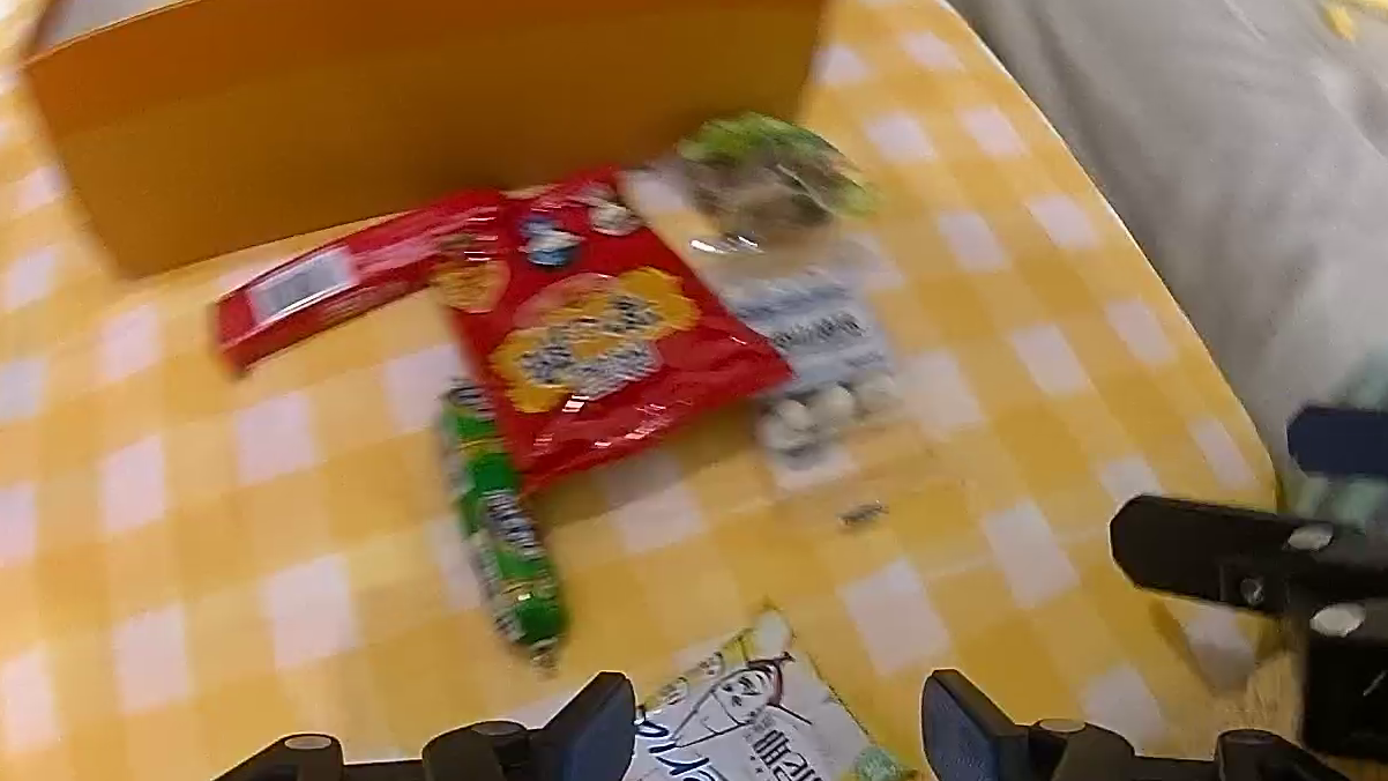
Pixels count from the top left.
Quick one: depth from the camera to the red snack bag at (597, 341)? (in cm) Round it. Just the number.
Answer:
26
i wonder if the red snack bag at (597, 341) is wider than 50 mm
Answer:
Yes.
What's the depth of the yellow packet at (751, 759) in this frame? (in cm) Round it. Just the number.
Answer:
24
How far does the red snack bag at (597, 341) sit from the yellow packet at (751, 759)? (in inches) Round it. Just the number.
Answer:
5
